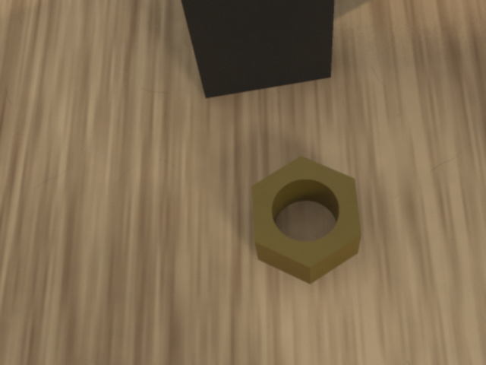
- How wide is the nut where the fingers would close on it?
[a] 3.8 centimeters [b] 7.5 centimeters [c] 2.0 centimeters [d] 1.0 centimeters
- a
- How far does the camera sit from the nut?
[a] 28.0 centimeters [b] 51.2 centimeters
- a
